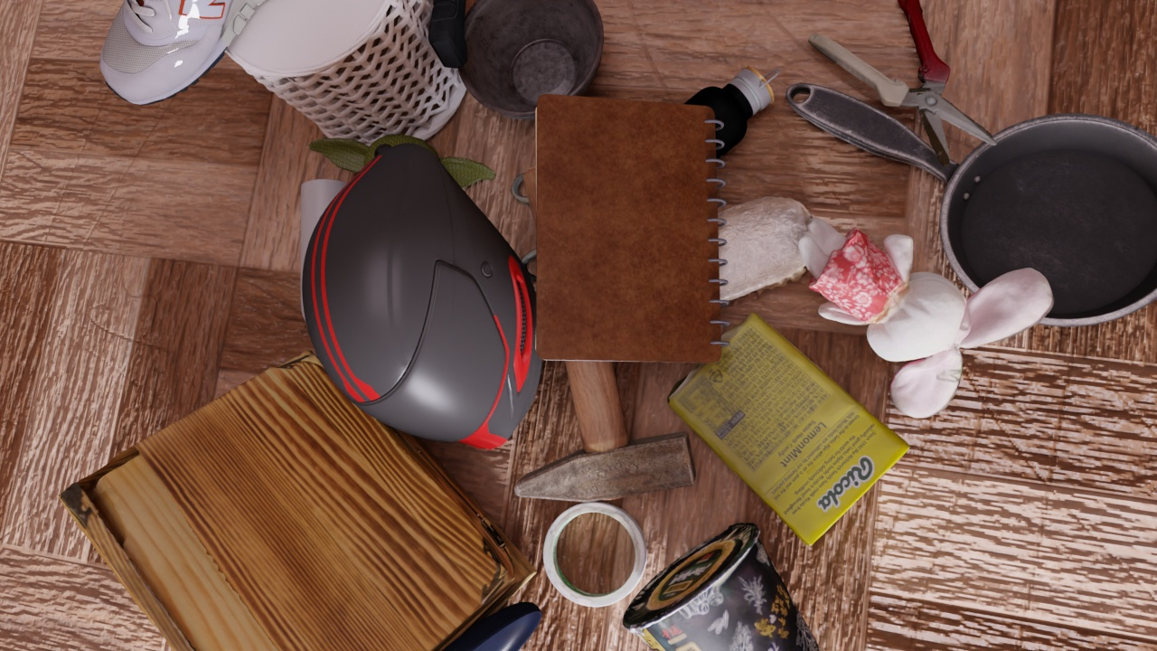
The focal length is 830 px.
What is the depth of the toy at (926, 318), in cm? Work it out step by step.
Edge pixels: (809, 223), (958, 386)
Physical size ≈ 18.3 cm
Size in the image = √((958 - 809)² + (386 - 223)²) = 221 px
Distance from the camera = focal length · physical size / size in the image = 830 · 18.3 / 221 = 68.7 cm
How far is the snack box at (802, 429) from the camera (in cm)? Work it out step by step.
Edge pixels: (723, 336), (872, 485)
Physical size ≈ 18.7 cm
Size in the image = √((872 - 723)² + (485 - 336)²) = 211 px
Distance from the camera = focal length · physical size / size in the image = 830 · 18.7 / 211 = 73.6 cm
